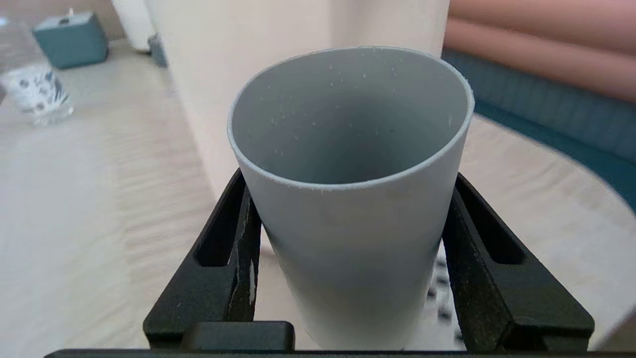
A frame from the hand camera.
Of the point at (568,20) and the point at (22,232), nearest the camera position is the point at (22,232).
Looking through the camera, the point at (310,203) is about 7 centimetres away.
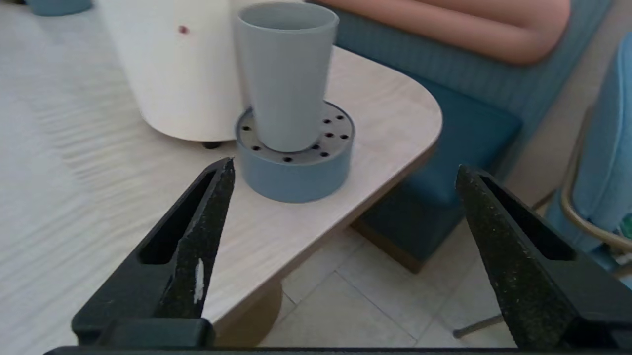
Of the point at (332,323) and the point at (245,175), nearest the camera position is the point at (245,175).
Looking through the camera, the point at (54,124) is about 41 centimetres away.
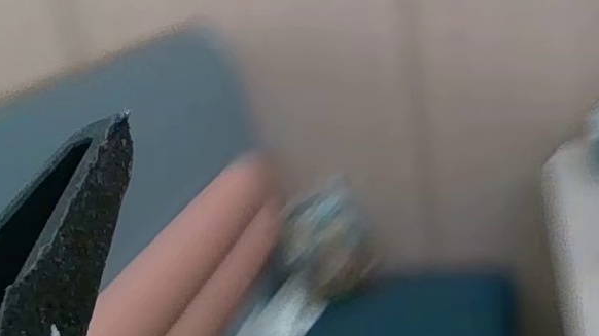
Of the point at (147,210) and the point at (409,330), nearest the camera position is the point at (147,210).
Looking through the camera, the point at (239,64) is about 149 centimetres away.
